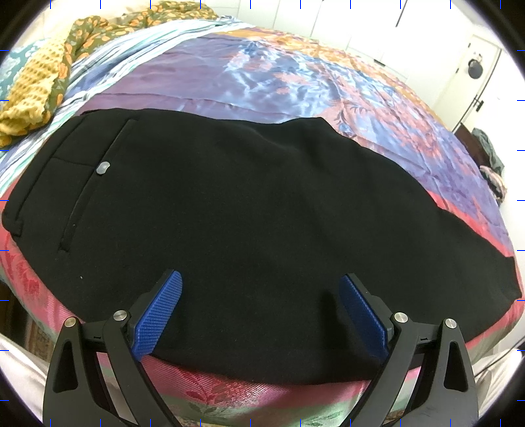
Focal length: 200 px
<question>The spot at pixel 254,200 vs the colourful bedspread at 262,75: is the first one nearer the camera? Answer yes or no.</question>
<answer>Yes.</answer>
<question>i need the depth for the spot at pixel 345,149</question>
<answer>About 7.6 inches.</answer>
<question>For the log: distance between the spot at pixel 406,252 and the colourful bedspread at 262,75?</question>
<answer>About 15.2 inches.</answer>
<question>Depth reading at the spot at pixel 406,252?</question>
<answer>About 5.6 inches.</answer>
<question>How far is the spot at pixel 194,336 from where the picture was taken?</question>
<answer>About 3.5 inches.</answer>
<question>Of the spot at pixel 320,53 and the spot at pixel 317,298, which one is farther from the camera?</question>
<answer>The spot at pixel 320,53.</answer>
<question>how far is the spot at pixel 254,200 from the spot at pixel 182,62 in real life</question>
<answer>About 15.7 inches.</answer>
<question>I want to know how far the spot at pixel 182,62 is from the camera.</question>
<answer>About 12.4 inches.</answer>
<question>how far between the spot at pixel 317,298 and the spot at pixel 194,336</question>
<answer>About 2.9 inches.</answer>
